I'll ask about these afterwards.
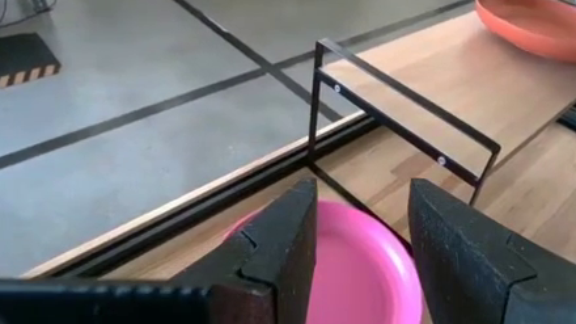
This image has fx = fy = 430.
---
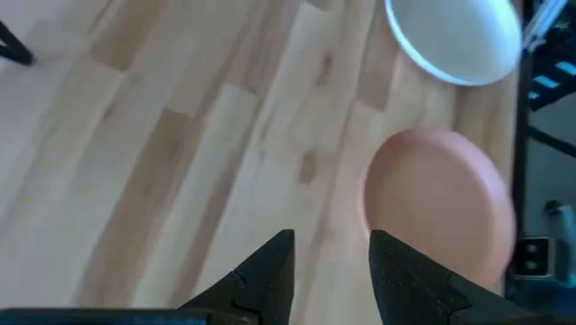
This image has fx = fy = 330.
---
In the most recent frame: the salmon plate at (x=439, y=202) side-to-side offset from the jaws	14.0 cm to the right
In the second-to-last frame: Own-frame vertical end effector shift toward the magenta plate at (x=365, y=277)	Down
